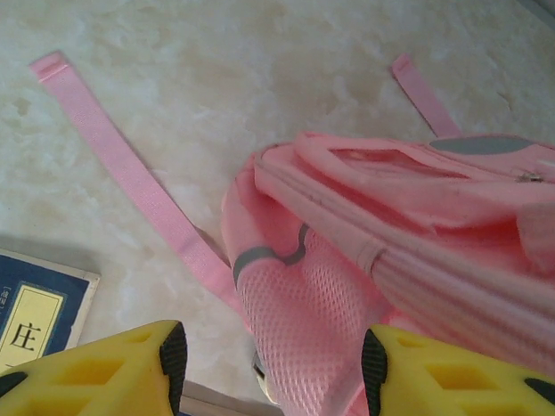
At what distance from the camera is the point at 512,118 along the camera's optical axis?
0.396 meters

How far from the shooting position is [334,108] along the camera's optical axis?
33.7 centimetres

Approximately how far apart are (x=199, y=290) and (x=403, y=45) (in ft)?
1.032

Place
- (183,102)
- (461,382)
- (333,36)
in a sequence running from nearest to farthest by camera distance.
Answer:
(461,382) < (183,102) < (333,36)

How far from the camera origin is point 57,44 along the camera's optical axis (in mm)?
274

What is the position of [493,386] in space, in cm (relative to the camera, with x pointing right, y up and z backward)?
(3.9, -3.2, -6.3)

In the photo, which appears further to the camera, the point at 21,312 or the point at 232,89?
the point at 232,89

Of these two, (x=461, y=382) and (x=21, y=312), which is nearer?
(x=461, y=382)

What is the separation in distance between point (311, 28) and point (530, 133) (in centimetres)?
27.9

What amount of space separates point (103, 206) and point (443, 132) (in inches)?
13.18

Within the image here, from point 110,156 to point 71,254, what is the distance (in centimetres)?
8.3

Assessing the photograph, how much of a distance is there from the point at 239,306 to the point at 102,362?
0.236 m

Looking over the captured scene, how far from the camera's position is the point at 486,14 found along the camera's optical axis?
39.6cm

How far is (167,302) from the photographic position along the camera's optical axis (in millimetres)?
285

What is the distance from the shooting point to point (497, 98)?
1.287 feet

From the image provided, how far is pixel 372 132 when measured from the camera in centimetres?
34.7

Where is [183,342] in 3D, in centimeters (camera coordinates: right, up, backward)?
(-2.5, -3.6, -9.2)

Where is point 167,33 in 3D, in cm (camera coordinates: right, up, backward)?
(-9.5, 14.9, -29.8)

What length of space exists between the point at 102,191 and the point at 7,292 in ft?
0.310

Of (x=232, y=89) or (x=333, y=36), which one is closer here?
(x=232, y=89)

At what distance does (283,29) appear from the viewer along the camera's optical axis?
32.8cm

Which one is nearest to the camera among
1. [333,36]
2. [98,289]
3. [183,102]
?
[98,289]

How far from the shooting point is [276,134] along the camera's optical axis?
0.319 meters
